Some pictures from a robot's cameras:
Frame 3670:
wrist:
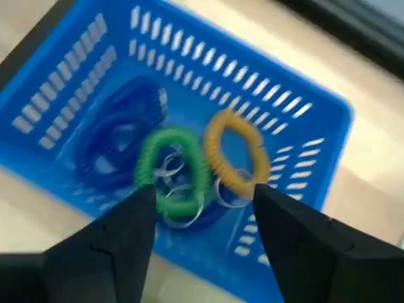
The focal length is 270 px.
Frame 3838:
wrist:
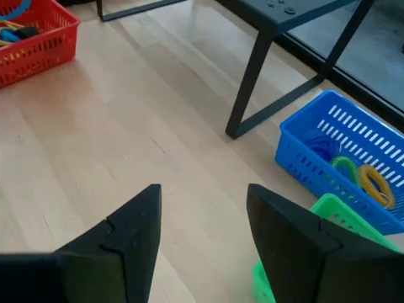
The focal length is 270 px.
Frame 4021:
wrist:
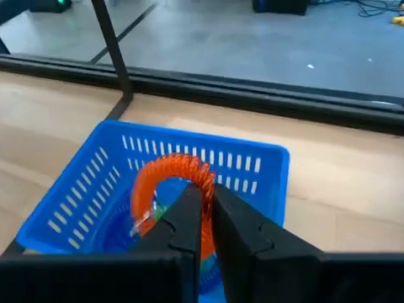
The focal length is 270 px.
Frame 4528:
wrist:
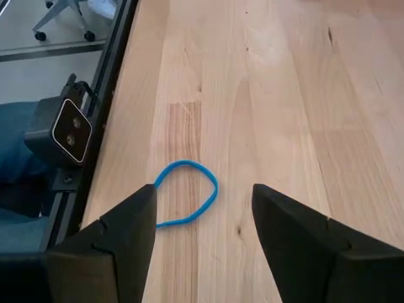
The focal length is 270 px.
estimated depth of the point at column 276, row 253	8.8 cm
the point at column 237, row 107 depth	26.1 cm
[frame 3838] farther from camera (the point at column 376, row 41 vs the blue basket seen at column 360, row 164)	the point at column 376, row 41
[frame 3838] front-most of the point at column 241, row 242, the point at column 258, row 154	the point at column 241, row 242
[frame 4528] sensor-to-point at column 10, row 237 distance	41.5 cm
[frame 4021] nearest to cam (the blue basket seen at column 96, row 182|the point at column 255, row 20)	the blue basket seen at column 96, row 182
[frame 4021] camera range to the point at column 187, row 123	30.4 cm
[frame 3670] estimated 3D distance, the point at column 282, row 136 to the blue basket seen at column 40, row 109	14.7 cm
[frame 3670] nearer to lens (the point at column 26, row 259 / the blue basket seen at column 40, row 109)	the point at column 26, row 259
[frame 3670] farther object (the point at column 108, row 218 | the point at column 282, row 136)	the point at column 282, row 136
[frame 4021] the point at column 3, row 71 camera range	41.2 cm
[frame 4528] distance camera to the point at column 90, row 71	155.5 cm
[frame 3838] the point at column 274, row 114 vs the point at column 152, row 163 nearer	the point at column 152, row 163
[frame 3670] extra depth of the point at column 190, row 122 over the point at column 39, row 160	4.2 cm
